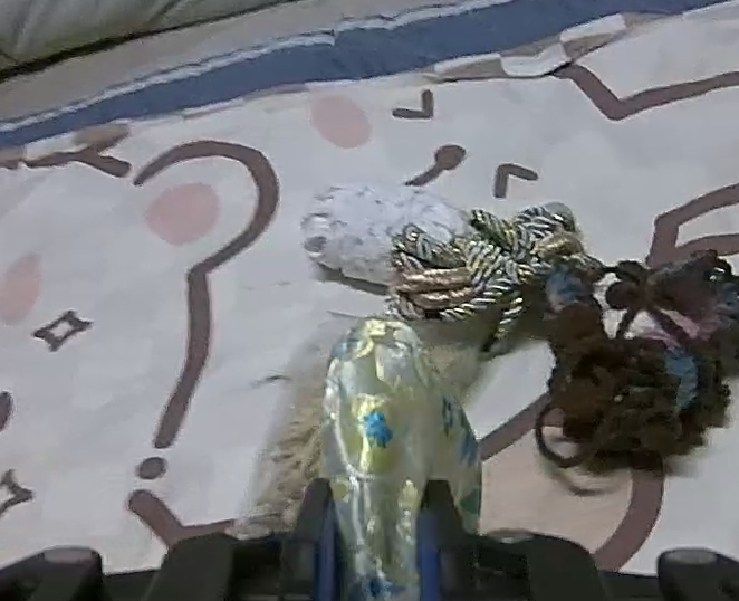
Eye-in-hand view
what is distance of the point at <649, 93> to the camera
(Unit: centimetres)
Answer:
42.4 centimeters.
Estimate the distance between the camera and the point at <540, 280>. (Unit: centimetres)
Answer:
32.8 centimeters.
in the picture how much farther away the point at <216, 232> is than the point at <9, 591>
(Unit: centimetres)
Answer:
35.4 centimeters.
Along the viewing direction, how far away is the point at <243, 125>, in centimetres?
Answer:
48.0 centimeters.
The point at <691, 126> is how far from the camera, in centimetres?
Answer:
40.1 centimeters.
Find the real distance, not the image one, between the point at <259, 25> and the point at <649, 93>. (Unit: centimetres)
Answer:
31.5 centimeters.
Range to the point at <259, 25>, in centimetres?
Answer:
60.9 centimeters.
